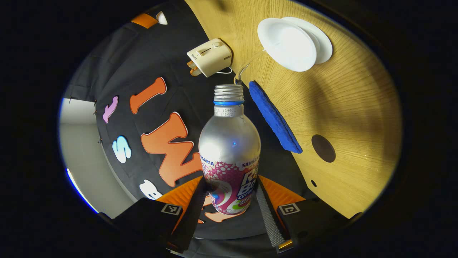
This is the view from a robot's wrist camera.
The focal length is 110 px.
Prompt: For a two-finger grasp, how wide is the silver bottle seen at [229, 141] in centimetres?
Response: 5.1 cm

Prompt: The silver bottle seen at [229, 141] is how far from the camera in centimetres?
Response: 8.3 cm

